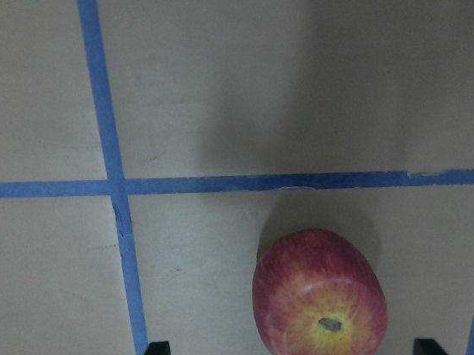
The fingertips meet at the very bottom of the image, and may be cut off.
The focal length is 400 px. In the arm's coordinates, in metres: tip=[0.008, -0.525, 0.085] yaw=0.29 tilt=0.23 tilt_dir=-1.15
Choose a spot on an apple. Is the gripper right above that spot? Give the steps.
Apple: at (319, 307)
Spot straight below the gripper: (280, 290)
Error right in the image: about 0.019 m
Error up in the image: about -0.008 m
Image right, in the arm's axes = (cos(yaw), sin(yaw)) = (cos(0.29), sin(0.29)) = (0.958, 0.286)
Image up, in the arm's axes = (-sin(yaw), cos(yaw)) = (-0.286, 0.958)
Move = error right * image right + error up * image up = 0.019 * (0.958, 0.286) + (-0.008) * (-0.286, 0.958) = (0.020, -0.002) m
Target = tip + move = (0.008, -0.525) + (0.020, -0.002) = (0.028, -0.527) m
Length of the move = sqrt(0.020^2 + (-0.002)^2) = 0.02010 m
Lined up (within 0.02 m)? 0.02010 >= 0.02, so no
